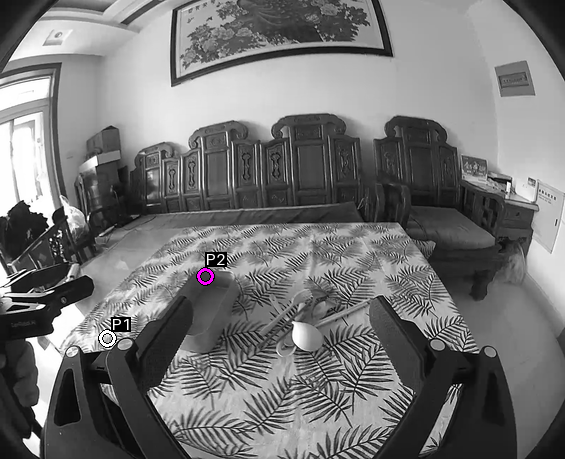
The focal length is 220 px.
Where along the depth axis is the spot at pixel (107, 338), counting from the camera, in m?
0.358 m
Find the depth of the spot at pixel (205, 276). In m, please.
0.529 m
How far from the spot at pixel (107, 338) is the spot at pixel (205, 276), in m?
0.317 m
